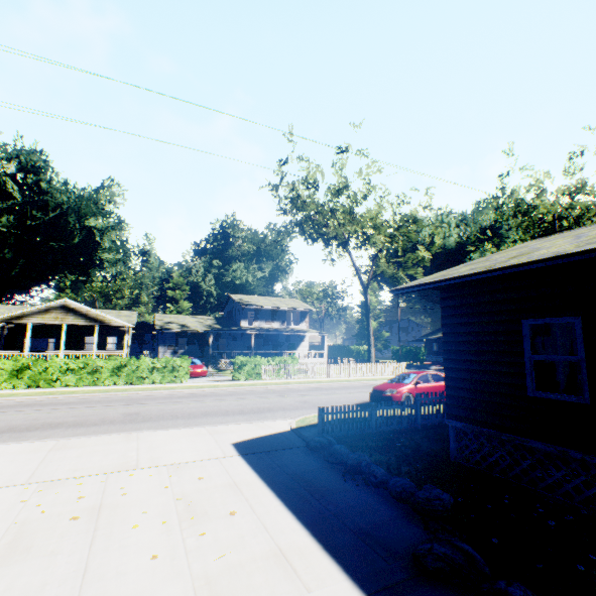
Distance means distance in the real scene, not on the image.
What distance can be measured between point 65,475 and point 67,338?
3049cm

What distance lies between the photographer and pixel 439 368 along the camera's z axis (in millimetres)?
42404

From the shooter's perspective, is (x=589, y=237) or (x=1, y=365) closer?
(x=589, y=237)

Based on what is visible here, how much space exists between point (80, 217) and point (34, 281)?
15133 millimetres

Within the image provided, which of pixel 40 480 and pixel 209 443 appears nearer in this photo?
pixel 40 480

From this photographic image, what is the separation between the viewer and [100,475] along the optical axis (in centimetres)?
707

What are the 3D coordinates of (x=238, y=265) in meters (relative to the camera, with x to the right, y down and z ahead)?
(-10.39, -5.54, 55.60)

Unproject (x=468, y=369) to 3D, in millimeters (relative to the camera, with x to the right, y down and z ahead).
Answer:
(4225, 1788, 8121)

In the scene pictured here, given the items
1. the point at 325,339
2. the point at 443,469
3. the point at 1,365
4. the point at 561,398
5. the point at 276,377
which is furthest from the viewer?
the point at 325,339

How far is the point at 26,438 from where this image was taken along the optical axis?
9.56m

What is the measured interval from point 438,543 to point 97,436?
9.95 meters

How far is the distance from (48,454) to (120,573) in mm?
5801

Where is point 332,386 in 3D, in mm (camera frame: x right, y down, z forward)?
(2398, 6331, 22965)

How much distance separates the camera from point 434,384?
15843 millimetres

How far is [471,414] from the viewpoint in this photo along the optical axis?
7956 millimetres

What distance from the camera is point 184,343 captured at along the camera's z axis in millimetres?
39962

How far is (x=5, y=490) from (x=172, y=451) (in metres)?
3.43

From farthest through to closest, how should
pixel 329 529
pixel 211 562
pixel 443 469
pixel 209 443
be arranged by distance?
pixel 209 443 > pixel 443 469 > pixel 329 529 > pixel 211 562

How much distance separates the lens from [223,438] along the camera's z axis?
9.83 meters

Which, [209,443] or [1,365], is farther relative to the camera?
[1,365]

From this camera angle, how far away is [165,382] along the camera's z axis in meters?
22.3

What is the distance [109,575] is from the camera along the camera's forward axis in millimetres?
4043

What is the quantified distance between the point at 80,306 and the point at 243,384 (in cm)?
1780
